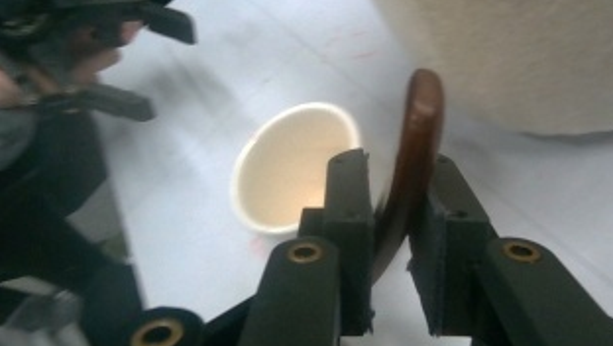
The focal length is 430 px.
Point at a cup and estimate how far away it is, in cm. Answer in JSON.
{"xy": [278, 181], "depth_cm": 21.1}
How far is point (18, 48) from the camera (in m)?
0.276
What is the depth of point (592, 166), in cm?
19.1
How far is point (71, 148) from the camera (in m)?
0.430
